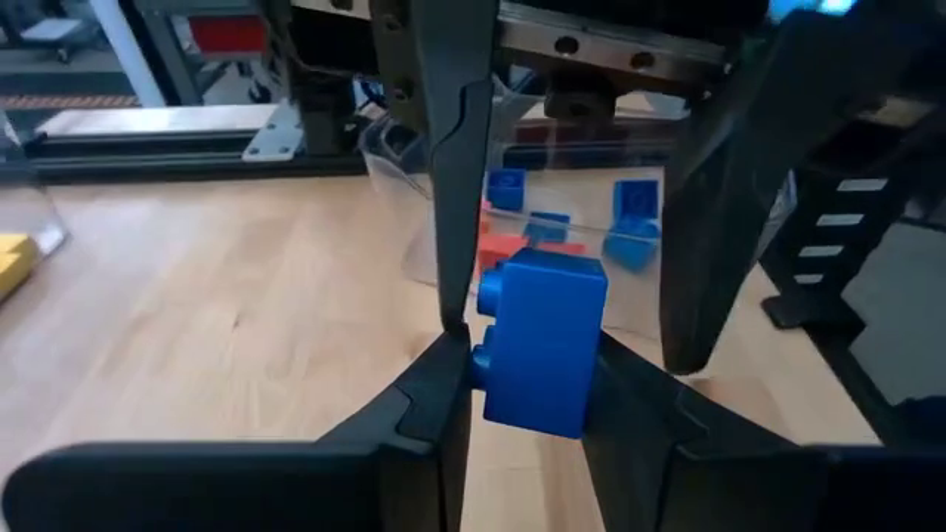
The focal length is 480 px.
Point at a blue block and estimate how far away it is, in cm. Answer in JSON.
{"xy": [543, 293], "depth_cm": 8.6}
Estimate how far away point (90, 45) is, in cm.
324.8
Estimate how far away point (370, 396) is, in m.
0.287
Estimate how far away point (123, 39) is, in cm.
202.5
